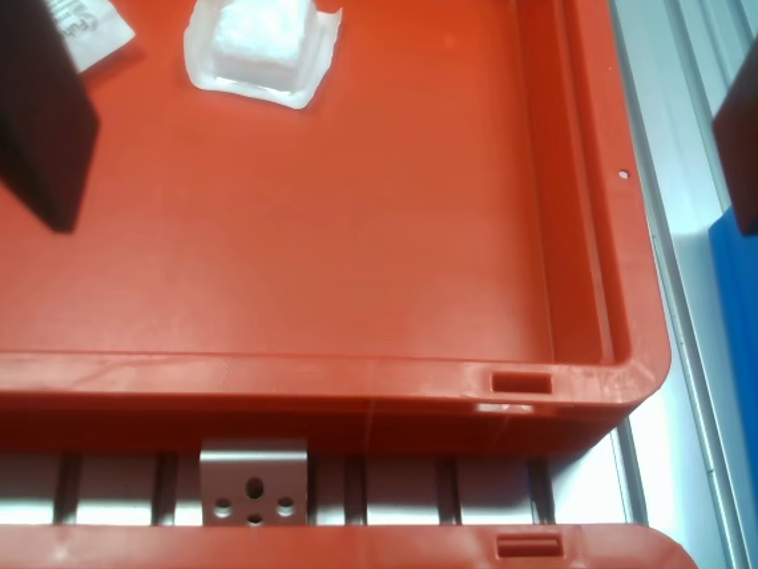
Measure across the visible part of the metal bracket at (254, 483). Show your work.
True size ~ 4.0 cm
Edge pixels: (201, 483), (306, 483)
Size in the image = 306 - 201 = 105 px
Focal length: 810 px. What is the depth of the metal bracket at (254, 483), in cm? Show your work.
Depth = focal length * true size / size in the image = 810 * 4.0 / 105 = 30.9 cm
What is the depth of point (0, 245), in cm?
38.5
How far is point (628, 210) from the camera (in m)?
0.329
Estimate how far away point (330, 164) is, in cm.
42.2
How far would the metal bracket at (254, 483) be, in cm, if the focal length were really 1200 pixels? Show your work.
Depth = focal length * true size / size in the image = 1200 * 4.0 / 105 = 45.7 cm
